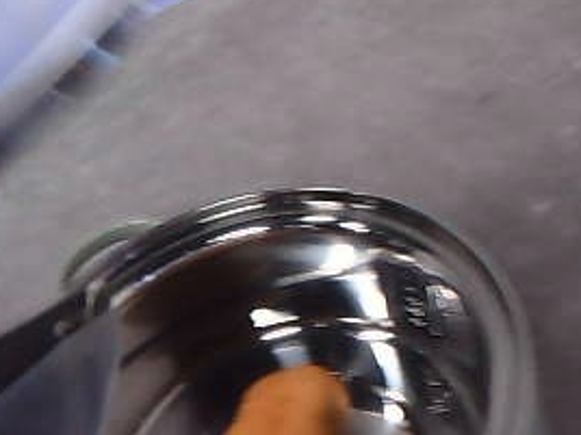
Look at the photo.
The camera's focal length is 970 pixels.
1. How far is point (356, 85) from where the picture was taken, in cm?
79.6 cm
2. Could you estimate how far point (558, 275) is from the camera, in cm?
61.3 cm
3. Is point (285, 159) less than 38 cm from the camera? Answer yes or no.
no
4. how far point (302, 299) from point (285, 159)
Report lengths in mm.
224 mm
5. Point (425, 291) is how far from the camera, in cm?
49.3 cm
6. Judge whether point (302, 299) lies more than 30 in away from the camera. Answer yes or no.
no
